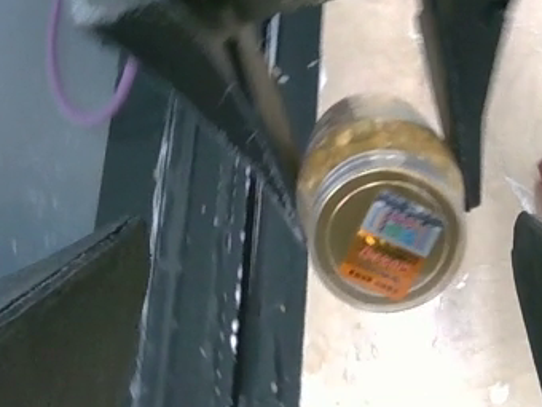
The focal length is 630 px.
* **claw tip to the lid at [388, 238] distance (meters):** 0.015
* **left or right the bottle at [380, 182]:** right
